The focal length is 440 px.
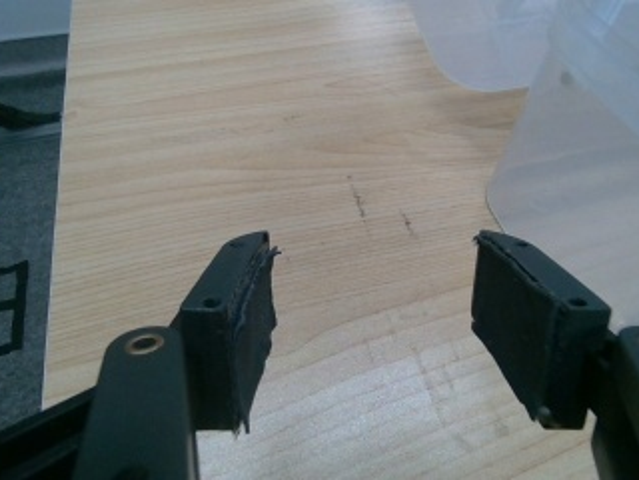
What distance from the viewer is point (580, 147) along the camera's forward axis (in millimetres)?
162

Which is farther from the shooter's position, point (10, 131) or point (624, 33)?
point (10, 131)

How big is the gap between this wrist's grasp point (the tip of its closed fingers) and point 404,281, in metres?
0.095

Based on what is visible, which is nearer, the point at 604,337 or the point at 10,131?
the point at 604,337

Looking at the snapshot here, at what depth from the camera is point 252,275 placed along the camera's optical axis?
86 mm

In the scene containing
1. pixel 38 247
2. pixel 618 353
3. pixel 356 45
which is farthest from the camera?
pixel 38 247

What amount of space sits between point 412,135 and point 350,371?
14.9cm

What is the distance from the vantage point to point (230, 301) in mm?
74

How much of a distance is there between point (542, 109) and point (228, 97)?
0.599 ft

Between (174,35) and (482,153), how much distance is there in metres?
0.230

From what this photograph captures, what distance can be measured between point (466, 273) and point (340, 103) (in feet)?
0.447

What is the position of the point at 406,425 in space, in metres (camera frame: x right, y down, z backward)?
(0.034, 0.072, -0.167)

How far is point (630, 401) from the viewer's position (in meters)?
0.060

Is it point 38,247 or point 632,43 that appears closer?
point 632,43

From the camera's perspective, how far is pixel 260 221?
0.221m

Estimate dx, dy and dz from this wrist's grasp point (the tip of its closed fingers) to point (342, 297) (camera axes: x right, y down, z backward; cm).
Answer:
(-0.2, 1.9, -8.5)

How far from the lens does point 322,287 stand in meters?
0.200

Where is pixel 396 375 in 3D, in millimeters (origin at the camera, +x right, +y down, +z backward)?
(32, 56, -178)

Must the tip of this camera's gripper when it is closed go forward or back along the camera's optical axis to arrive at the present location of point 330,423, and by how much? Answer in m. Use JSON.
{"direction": "forward", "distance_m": 0.053}

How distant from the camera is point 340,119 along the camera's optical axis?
266mm

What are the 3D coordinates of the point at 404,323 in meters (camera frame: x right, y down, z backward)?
(0.038, 0.037, -0.191)

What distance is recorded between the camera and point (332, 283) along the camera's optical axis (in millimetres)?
202

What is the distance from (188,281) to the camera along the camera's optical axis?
20.1 centimetres

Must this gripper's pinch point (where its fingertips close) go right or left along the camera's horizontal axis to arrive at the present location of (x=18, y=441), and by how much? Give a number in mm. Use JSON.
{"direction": "left", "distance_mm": 53}

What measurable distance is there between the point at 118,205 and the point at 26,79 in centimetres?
129.5

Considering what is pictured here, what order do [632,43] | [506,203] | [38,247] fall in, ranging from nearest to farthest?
[632,43] → [506,203] → [38,247]

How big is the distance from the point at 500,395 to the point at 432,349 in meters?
0.032
